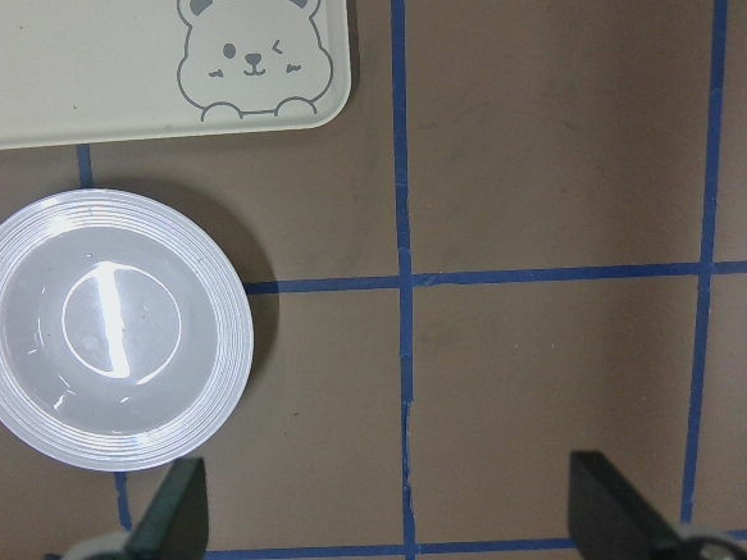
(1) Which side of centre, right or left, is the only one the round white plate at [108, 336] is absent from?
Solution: right
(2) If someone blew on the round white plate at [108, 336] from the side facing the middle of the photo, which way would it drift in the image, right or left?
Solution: left
